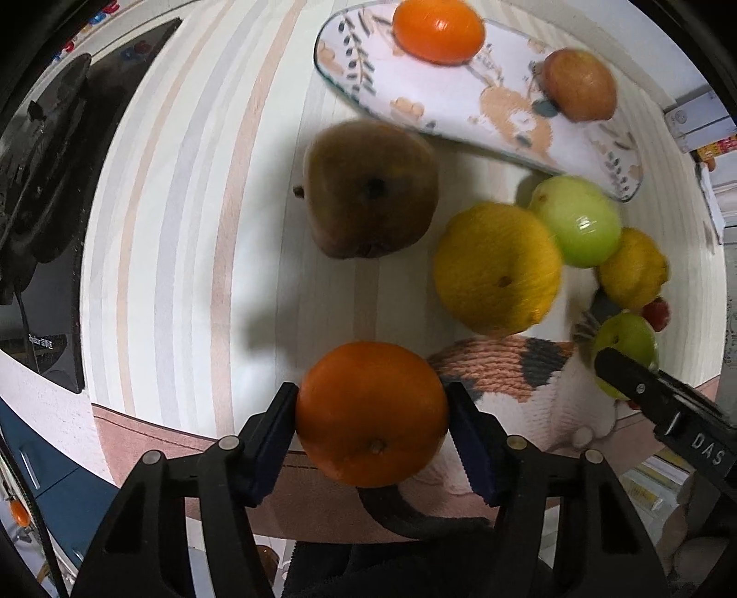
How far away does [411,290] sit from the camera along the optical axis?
0.152m

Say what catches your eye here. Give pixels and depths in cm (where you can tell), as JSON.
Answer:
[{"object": "black gas stove", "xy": [41, 152]}, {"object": "brown fruit", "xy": [577, 85]}, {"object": "orange", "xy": [371, 411], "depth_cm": 8.8}, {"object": "patterned plate", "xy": [460, 87], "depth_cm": 14.1}, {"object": "dark brown pear", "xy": [368, 188], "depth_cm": 8.7}, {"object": "yellow citrus", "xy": [498, 269], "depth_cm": 9.7}]

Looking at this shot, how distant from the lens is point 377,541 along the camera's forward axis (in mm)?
157

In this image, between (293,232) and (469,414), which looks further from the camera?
(293,232)

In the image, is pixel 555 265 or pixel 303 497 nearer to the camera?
pixel 555 265

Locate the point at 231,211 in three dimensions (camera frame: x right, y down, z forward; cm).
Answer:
(-8.0, -5.9, 14.2)

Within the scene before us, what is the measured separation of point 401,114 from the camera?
133 millimetres

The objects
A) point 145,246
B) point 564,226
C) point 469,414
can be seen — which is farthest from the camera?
point 145,246

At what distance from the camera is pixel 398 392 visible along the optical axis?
9.1 centimetres

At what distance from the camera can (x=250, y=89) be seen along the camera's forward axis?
13.7 centimetres

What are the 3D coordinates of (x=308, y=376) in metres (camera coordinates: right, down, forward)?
(-0.024, 0.024, 0.105)

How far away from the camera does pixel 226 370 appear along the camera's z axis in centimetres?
14.5

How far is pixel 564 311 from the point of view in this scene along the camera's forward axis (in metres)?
0.161

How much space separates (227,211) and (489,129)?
0.171 meters

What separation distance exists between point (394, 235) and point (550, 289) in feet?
0.222

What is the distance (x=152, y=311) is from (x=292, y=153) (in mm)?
130

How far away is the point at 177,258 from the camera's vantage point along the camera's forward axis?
140 millimetres

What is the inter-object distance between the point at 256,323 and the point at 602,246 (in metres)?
0.195
